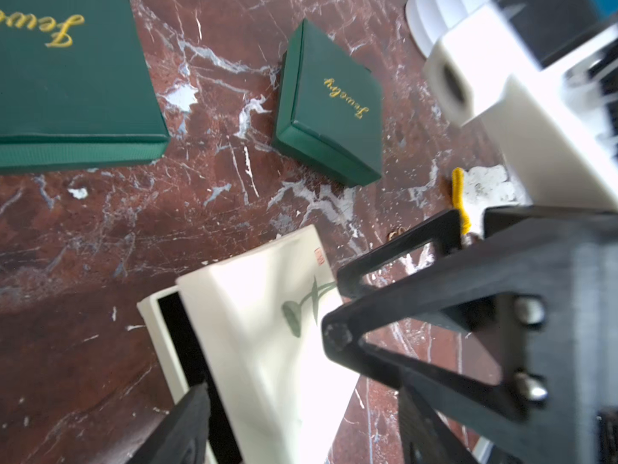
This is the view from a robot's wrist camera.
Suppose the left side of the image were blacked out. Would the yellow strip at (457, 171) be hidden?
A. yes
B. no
B.
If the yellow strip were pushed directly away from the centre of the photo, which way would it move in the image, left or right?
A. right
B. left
A.
